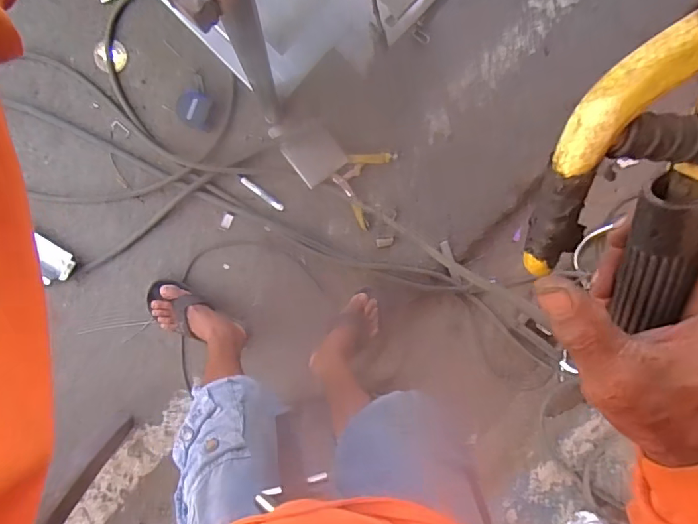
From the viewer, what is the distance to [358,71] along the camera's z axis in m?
1.012

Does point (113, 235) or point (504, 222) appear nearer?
point (113, 235)

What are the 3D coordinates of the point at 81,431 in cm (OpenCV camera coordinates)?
(-61.4, 38.8, 109.6)

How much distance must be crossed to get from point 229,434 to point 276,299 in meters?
0.500

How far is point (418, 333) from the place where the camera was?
120.6 centimetres

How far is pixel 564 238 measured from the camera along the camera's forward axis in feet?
0.715

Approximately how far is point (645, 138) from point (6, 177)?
290 mm

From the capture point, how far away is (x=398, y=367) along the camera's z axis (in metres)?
1.204

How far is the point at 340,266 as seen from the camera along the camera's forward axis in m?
1.130

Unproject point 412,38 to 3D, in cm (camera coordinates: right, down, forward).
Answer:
(13.1, -46.7, 105.1)

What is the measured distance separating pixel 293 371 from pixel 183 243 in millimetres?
387

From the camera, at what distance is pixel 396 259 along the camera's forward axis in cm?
114.6

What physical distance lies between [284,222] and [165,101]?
36.5 centimetres

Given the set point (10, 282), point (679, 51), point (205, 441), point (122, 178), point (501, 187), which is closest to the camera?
point (679, 51)

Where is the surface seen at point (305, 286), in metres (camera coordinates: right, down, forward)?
(-0.100, 0.055, 1.130)

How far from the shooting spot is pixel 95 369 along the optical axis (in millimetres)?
1084

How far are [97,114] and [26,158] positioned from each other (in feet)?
0.582

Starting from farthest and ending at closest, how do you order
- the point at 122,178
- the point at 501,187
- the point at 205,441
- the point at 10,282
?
the point at 501,187
the point at 122,178
the point at 205,441
the point at 10,282

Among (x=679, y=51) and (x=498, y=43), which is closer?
(x=679, y=51)

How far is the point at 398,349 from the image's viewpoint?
1195mm

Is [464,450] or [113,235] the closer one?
[113,235]

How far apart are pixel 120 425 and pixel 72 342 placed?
0.217 metres

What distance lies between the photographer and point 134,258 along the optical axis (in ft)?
3.515
